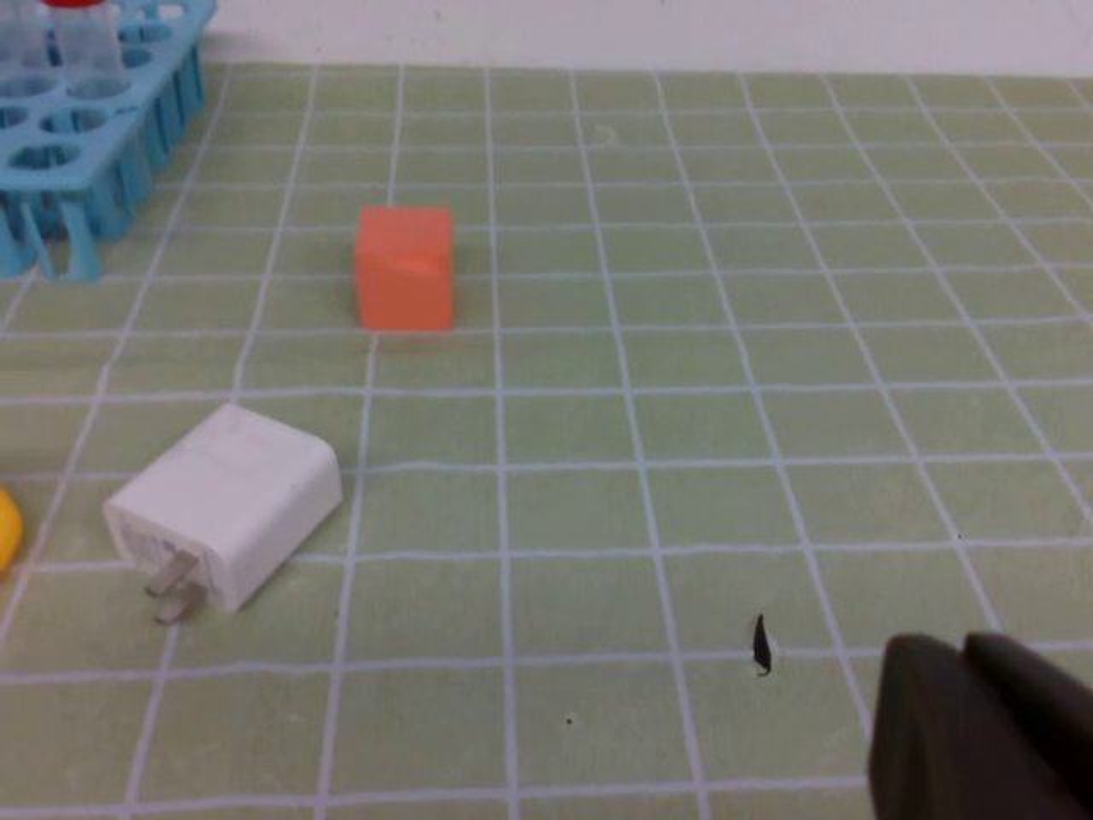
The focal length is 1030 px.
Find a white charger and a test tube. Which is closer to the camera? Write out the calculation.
White charger: pixel (226, 504), depth ≈ 31.0 cm
Test tube: pixel (86, 29), depth ≈ 45.4 cm
Comparison: 31.0 < 45.4
Closer to the camera: white charger
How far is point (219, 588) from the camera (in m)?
0.308
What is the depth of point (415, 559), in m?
0.336
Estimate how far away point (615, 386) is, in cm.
40.7
